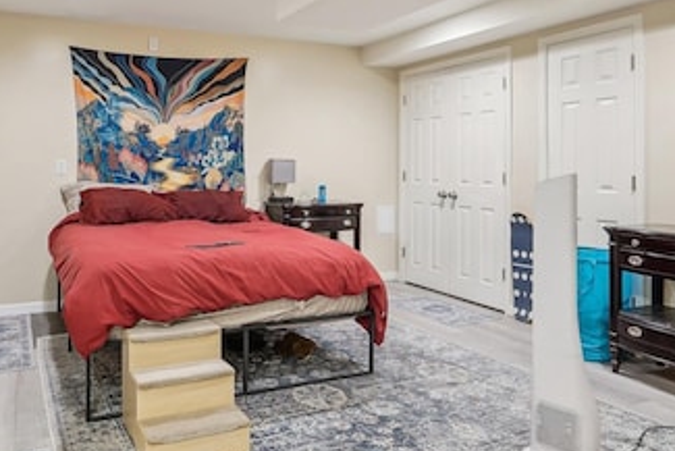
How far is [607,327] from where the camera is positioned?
388 centimetres

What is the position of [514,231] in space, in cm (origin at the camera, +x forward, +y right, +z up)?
(468, 135, -2)

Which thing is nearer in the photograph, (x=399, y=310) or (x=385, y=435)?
(x=385, y=435)

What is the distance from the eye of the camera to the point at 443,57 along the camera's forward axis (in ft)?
17.6

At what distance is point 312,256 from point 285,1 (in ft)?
6.08

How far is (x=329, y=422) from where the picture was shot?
8.89ft

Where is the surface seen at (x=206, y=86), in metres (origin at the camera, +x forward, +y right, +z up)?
(4.83, -1.23, 1.30)

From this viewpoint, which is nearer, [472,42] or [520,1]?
[520,1]

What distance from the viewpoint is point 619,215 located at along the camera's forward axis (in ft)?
13.4

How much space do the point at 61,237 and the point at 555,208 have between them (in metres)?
3.07

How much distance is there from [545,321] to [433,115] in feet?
11.3

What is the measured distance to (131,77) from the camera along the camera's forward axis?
14.6 feet

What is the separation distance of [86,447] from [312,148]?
3.77 metres

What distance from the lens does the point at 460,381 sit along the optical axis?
3342 mm

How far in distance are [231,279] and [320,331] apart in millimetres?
1562

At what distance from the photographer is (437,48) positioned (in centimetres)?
501

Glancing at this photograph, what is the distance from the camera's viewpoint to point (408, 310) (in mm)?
4877

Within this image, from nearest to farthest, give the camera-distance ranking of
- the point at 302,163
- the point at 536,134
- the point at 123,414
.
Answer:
the point at 123,414 → the point at 536,134 → the point at 302,163

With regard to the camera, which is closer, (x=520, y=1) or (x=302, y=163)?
(x=520, y=1)

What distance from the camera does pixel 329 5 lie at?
3.47 m

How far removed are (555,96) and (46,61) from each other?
4070 millimetres

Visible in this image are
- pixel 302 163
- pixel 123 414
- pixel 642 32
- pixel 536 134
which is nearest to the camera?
pixel 123 414

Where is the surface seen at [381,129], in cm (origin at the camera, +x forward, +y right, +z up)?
(597, 42, 106)
